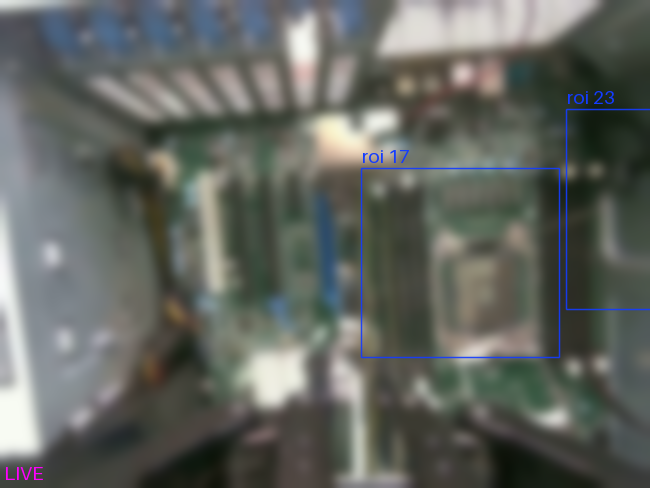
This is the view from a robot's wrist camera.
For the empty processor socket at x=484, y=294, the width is 4.8 cm.
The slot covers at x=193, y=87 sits 21.8 cm from the camera.
